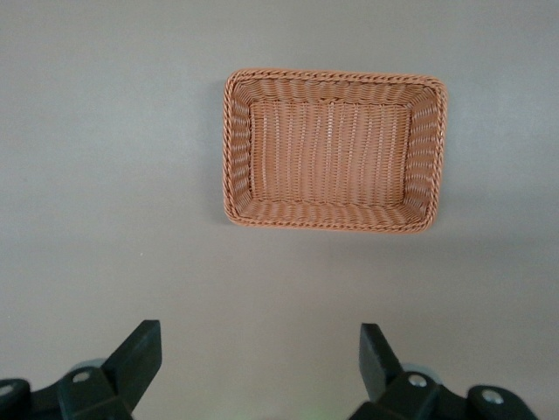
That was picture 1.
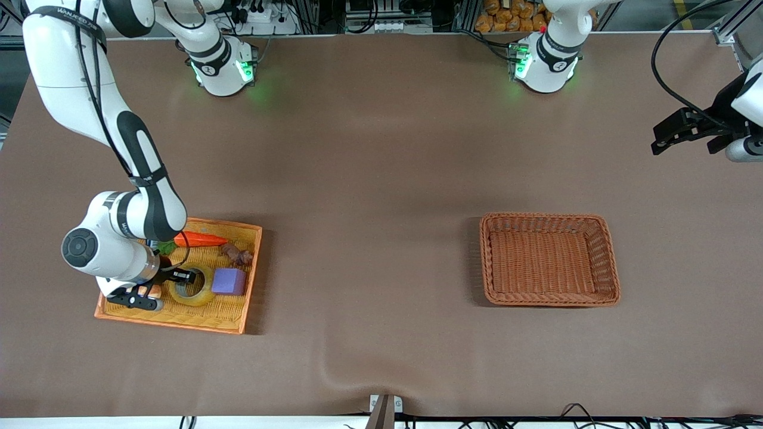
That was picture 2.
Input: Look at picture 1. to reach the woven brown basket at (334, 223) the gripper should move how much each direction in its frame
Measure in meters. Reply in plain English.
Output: To get to the woven brown basket at (334, 223): 0.095 m to the right, 0.011 m up and 0.398 m forward.
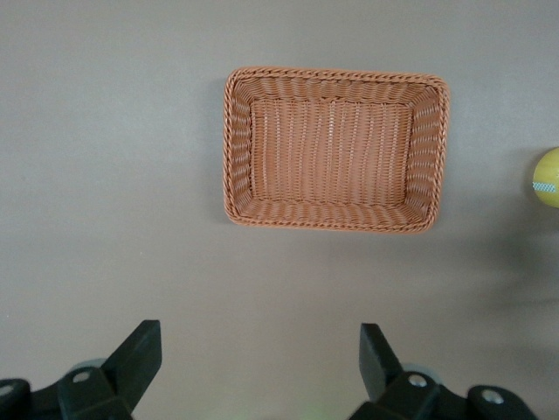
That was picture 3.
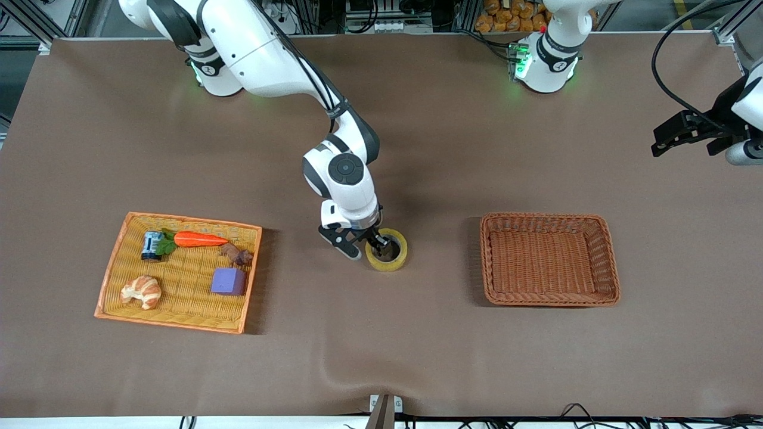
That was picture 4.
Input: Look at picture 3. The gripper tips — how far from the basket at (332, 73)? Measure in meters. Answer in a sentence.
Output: Distance is 0.445 m.
